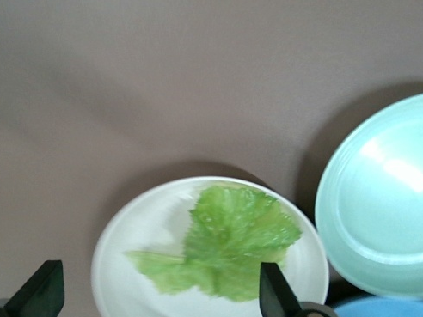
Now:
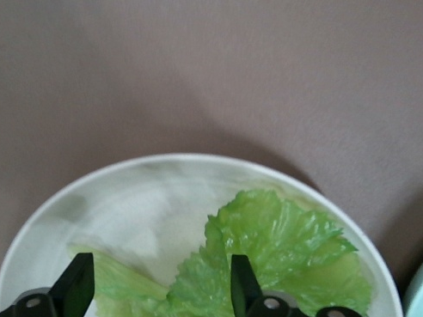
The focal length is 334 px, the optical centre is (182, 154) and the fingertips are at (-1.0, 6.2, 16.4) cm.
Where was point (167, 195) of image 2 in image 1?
[166, 207]
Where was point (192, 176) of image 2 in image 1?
[174, 192]
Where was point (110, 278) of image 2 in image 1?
[152, 263]
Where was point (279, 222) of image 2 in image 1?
[227, 200]
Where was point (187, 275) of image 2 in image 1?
[189, 245]
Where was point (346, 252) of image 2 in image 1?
[272, 202]
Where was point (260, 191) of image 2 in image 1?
[212, 187]
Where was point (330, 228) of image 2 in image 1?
[254, 194]
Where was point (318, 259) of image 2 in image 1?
[259, 211]
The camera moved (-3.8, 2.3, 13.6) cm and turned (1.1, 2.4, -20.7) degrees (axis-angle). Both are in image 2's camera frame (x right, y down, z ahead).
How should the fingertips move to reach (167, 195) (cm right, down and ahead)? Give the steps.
Match in image 1: (166, 207)
Lens distortion: small
Corrected for the turn = (166, 207) rotated by (-1.1, -2.4, 20.7) degrees = (133, 202)
Disparity in x = 133 − 167 = -34 px
Pixels from centre = 133 − 182 = -49 px
Depth = (focal length × move right − pixels from centre × move ahead) / disparity = (334 × (-3.8) − (-49) × 13.6) / (-34) = (-1269.2 − (-666.4)) / (-34) = -602.8 / (-34) = 17.7 cm
Right of the camera = (x − centre x) × depth / focal length = (167 − 182) × 17.7 / 334 = -0.8 cm
Down from the camera = (y − centre y) × depth / focal length = (195 − 154) × 17.7 / 334 = 2.2 cm
From the fingertips = (right, down, depth) − fingertips = (-0.8, 2.2, 17.7) − (-1.0, 6.2, 16.4) = (0.2, -4.0, 1.3) cm
Is that point where the fingertips would close? no
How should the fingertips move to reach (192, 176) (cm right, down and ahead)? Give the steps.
Match in image 1: (174, 192)
Lens distortion: small
Corrected for the turn = (174, 192) rotated by (-1.1, -2.4, 20.7) degrees = (146, 191)
Disparity in x = 146 − 192 = -46 px
Pixels from centre = 146 − 182 = -36 px
Depth = (focal length × move right − pixels from centre × move ahead) / disparity = (334 × (-3.8) − (-36) × 13.6) / (-46) = (-1269.2 − (-489.6)) / (-46) = -779.6 / (-46) = 16.9 cm
Right of the camera = (x − centre x) × depth / focal length = (192 − 182) × 16.9 / 334 = 0.5 cm
Down from the camera = (y − centre y) × depth / focal length = (176 − 154) × 16.9 / 334 = 1.1 cm
From the fingertips = (right, down, depth) − fingertips = (0.5, 1.1, 16.9) − (-1.0, 6.2, 16.4) = (1.5, -5.1, 0.5) cm
Is that point where the fingertips would close? no
